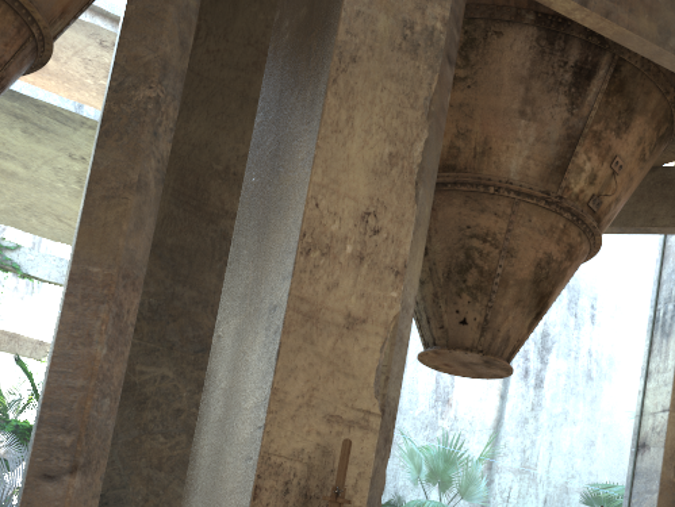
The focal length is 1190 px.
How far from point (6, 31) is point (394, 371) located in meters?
3.33

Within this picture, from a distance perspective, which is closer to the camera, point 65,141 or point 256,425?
point 256,425

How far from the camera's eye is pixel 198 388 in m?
9.50

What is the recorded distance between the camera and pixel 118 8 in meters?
45.1

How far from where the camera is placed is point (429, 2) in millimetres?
6893

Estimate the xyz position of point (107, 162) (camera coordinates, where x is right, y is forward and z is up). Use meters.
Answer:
(-1.36, 7.54, 0.51)

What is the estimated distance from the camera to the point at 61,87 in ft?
165

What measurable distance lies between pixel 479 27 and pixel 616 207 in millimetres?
1947

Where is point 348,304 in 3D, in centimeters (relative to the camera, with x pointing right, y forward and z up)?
(5, 625, -26)

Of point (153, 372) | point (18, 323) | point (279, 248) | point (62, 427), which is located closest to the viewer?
point (279, 248)

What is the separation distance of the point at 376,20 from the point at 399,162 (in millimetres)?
757

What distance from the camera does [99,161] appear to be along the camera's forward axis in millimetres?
7559

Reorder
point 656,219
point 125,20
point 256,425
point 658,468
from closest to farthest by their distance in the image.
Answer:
point 256,425 → point 125,20 → point 656,219 → point 658,468

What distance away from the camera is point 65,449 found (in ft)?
22.7

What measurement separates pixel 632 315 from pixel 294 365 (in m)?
54.7

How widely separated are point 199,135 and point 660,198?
4.65 metres

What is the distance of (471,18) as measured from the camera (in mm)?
9519

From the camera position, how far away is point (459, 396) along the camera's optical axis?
54.4 meters

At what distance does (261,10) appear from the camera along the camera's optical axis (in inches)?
415

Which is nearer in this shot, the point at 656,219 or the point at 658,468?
the point at 656,219

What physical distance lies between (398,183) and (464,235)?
10.5 ft

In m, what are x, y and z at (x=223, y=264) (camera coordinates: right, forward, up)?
(-0.90, 9.85, -0.10)

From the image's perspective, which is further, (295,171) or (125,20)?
(125,20)
